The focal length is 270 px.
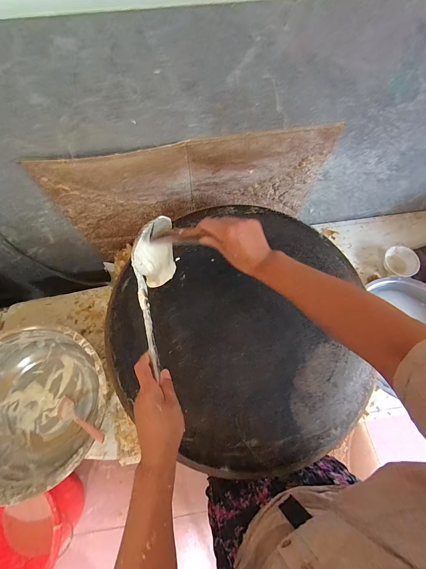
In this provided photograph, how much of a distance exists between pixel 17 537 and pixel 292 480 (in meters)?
1.094

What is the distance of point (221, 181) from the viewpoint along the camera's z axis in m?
0.690

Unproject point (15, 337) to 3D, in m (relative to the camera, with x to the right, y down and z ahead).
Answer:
(-0.555, 0.149, 0.762)

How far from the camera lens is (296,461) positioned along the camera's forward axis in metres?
0.472

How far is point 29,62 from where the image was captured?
39.4 centimetres

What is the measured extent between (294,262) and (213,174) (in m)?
0.352

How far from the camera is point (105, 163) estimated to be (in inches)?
22.46

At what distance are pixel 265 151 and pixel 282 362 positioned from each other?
0.467m

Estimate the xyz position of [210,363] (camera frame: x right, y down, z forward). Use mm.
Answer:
(-4, 153, 525)

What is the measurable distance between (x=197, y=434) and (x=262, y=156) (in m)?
0.609

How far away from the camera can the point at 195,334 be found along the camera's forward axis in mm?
537

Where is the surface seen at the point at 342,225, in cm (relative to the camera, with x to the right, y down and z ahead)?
(47.0, -21.3, 98.6)

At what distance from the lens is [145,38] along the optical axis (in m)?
0.383

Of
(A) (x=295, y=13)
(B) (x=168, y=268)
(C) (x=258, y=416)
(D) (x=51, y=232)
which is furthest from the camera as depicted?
(D) (x=51, y=232)

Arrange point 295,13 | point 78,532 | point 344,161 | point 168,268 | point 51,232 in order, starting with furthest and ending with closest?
point 78,532
point 51,232
point 344,161
point 168,268
point 295,13

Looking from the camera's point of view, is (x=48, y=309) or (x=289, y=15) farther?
(x=48, y=309)

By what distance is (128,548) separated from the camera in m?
0.308

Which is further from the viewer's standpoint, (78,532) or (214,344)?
(78,532)

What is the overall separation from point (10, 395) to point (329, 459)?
3.013 ft

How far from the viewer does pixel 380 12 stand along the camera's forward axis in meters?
0.400

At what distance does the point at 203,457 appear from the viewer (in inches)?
19.18

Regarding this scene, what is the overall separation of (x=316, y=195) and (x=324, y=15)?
0.483m

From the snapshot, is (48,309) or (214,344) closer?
(214,344)
